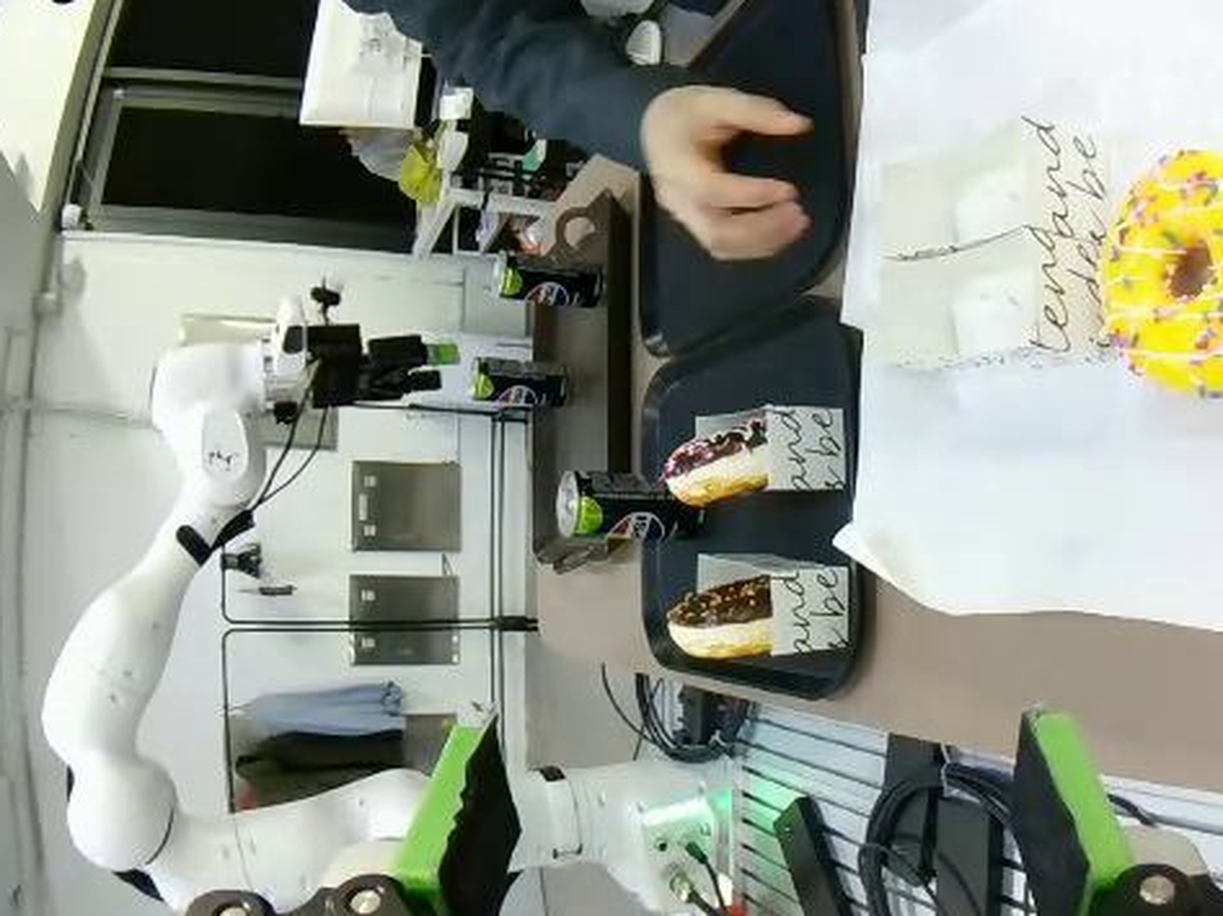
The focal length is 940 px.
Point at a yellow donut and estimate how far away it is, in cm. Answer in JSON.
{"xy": [1206, 262], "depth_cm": 31.6}
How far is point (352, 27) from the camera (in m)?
2.573
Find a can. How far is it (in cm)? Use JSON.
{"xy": [533, 280], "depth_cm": 96.5}
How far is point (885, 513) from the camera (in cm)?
49.0
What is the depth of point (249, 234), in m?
4.328
